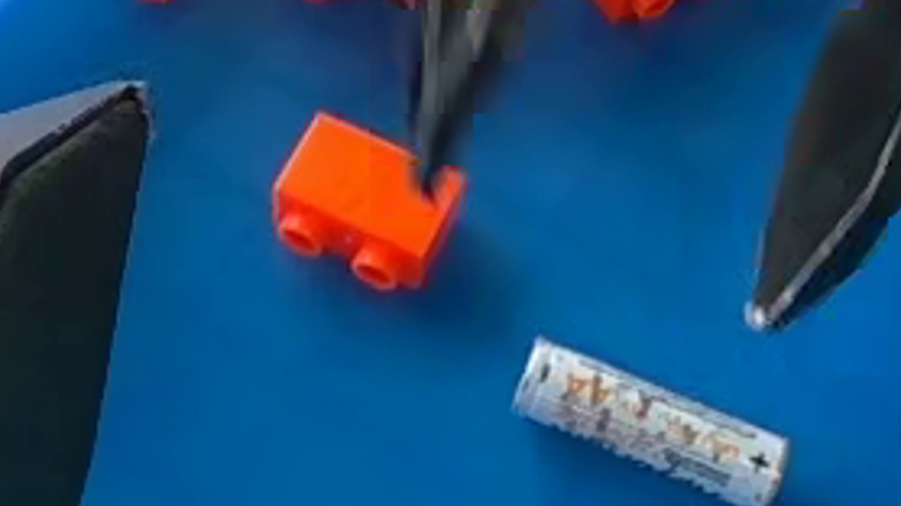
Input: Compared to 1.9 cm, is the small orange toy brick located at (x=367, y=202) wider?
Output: Yes.
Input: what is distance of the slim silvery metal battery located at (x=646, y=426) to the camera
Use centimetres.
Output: Looks like 19.8 cm.
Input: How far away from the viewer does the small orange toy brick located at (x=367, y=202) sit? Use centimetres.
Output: About 21.1 cm.
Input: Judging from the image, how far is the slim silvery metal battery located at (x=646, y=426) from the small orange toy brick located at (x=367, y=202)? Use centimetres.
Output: They're about 5.8 cm apart.
